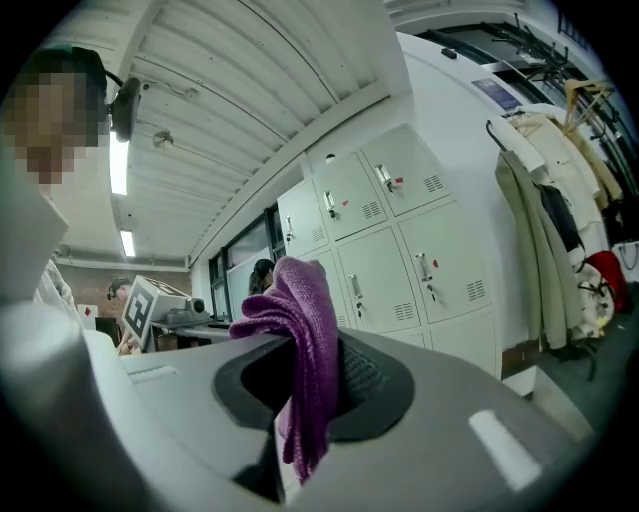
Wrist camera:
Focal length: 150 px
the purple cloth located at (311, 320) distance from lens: 84 mm
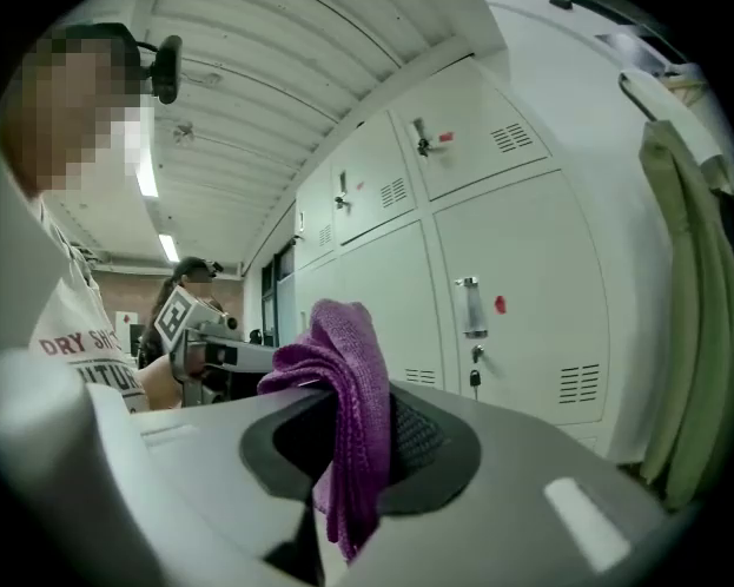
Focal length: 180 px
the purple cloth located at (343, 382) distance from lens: 84 mm
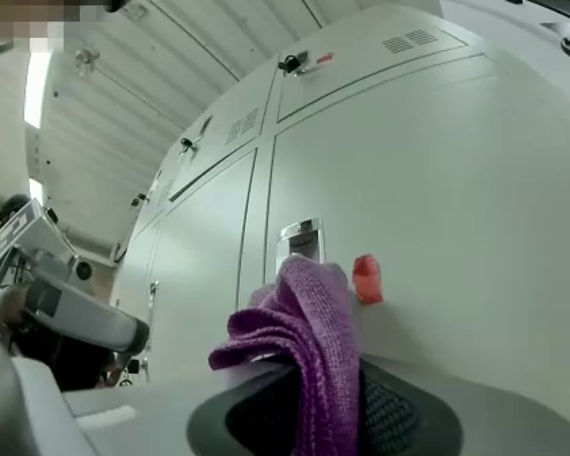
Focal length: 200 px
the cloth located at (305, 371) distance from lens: 77 mm
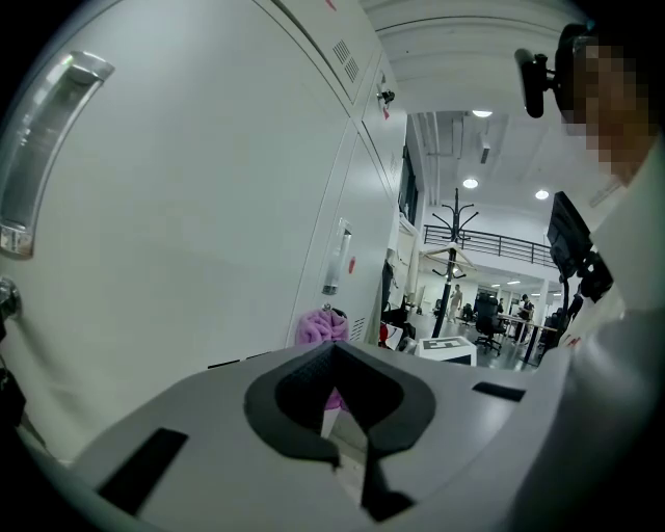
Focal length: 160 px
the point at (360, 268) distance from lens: 303 mm
